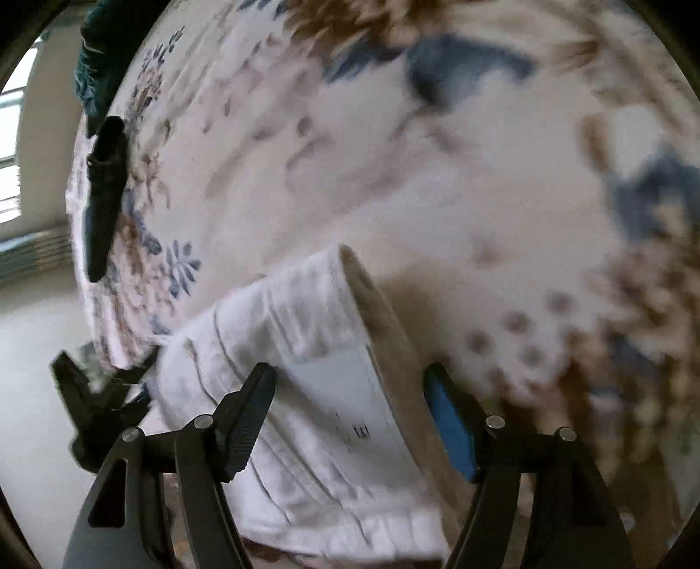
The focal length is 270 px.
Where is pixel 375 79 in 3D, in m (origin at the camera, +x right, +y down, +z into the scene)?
(0.013, -0.109, 0.102)

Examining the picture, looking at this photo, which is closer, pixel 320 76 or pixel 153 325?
pixel 320 76

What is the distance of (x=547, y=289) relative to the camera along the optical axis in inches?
3.63

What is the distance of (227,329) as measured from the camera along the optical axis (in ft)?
0.416

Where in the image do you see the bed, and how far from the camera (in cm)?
[437, 175], 10.4 cm

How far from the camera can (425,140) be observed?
101 mm

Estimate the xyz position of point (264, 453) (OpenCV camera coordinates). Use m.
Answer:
(-0.051, 0.094, 0.141)

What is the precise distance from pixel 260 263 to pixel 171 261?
12.9 centimetres

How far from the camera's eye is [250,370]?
4.90 inches

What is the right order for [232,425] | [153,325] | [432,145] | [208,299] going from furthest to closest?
[153,325] → [208,299] → [432,145] → [232,425]

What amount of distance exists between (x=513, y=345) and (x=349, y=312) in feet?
0.247

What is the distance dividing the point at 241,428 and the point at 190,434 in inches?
0.76

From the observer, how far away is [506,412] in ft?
0.363

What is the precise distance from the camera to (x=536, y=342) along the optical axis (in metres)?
0.099

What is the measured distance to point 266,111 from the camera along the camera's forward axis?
13.5 centimetres

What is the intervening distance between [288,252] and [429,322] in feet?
0.281

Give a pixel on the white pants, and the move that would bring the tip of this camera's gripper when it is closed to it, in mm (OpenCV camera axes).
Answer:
(315, 393), offset (-15, 5, -16)

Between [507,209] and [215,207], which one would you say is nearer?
[507,209]

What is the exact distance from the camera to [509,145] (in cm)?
8.5
